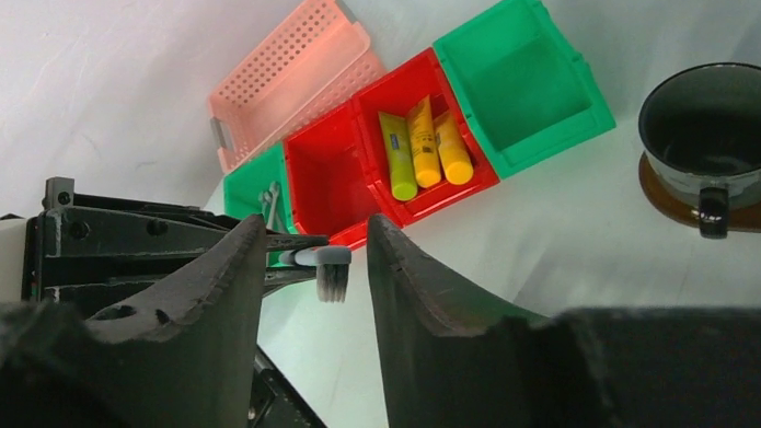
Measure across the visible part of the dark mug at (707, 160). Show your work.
Physical size ≈ 12.7 cm
Edges: (707, 65), (707, 236)
Size in the image = 236 − 65 = 171 px
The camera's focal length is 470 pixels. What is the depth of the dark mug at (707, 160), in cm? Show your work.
Distance = focal length × physical size ÷ size in the image = 470 × 12.7 ÷ 171 = 34.9 cm
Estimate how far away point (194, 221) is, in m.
0.258
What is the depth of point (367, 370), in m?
0.534
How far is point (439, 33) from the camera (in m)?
0.681
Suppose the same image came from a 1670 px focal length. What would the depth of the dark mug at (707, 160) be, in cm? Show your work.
Distance = focal length × physical size ÷ size in the image = 1670 × 12.7 ÷ 171 = 124.0 cm
